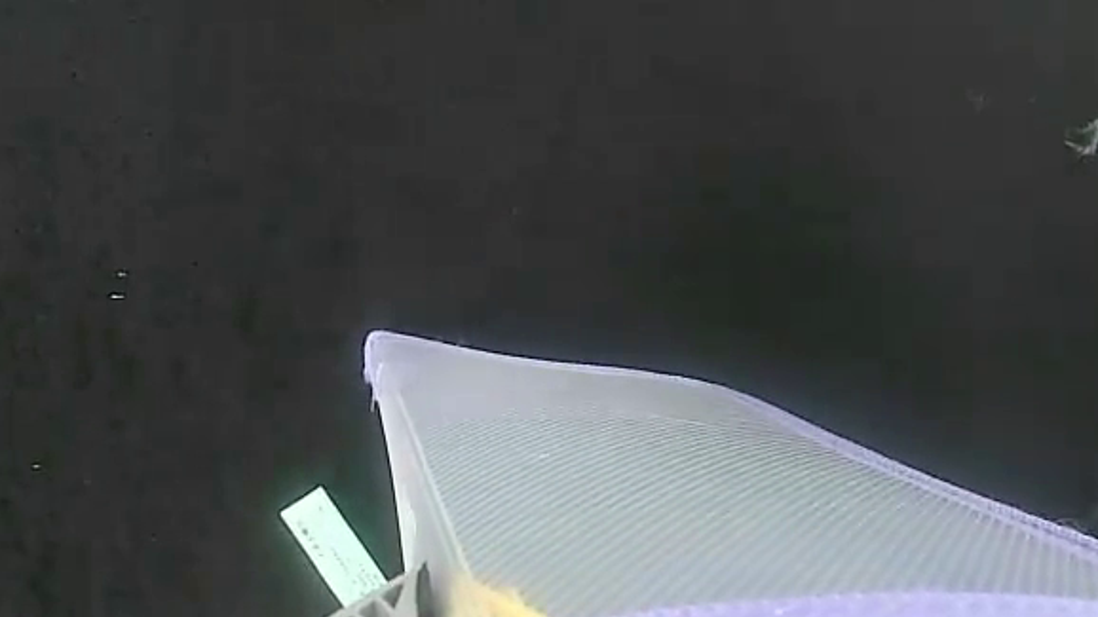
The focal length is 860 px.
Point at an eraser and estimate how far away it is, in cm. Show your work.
Position in the image: (333, 545)
Opposite edges: (310, 563), (354, 532)
Size in pixels = sqrt((354 - 310)^2 + (563 - 532)^2) = 54 px
Actual size: about 1.8 cm
Distance = focal length * actual size / size in pixels = 860 * 1.8 / 54 = 28.7 cm
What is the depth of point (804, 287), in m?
0.341
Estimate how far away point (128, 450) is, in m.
0.290
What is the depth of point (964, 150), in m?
0.360
